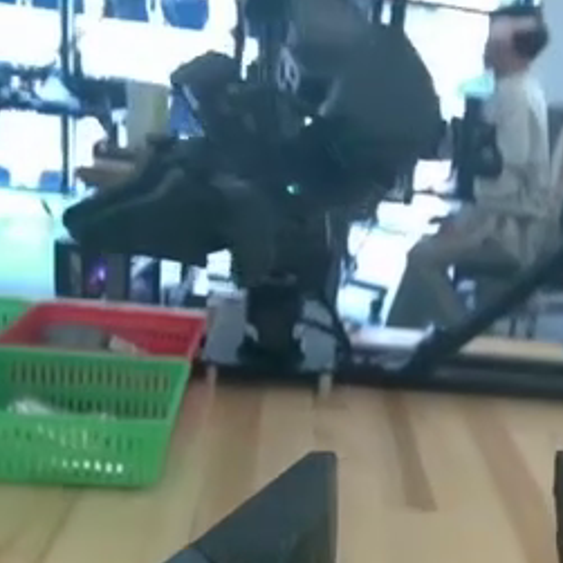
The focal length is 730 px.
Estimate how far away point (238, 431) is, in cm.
59.3
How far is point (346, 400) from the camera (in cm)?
67.9
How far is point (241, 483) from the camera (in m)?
0.523
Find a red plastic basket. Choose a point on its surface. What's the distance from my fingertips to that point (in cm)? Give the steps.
Where the fingertips would meet: at (458, 477), depth ≈ 11.0 cm
Red plastic basket: at (158, 330), depth ≈ 66.9 cm
Forward = object depth − fingertip depth = 66.9 − 11.0 = 55.9 cm
Right of the fingertips ≈ -22.4 cm
Down from the fingertips ≈ -3.7 cm
Total distance = √(forward² + right² + down²) = √(55.9² + (-22.4)² + (-3.7)²) = 60.3 cm
